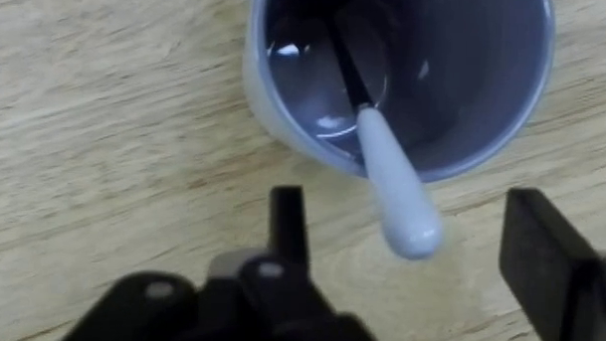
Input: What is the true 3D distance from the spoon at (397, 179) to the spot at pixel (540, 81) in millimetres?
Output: 58
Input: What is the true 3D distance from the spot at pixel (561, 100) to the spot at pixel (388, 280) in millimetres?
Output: 115
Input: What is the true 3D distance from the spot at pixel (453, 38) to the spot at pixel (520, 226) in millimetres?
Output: 106
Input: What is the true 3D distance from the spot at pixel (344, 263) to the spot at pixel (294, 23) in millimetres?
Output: 108
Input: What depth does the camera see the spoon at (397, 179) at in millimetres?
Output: 173
